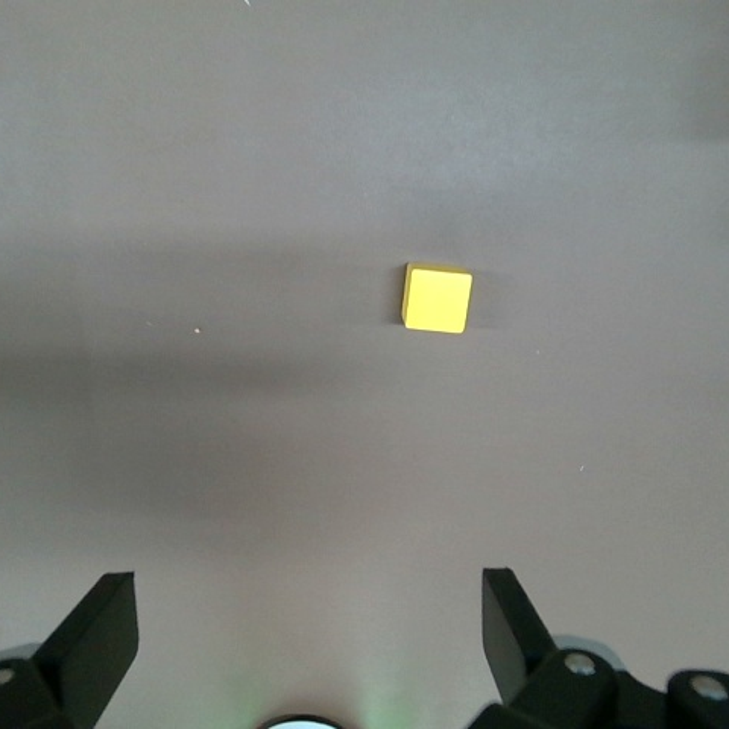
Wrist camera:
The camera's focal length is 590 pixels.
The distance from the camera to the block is 48.5 cm.
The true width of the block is 5.5 cm.
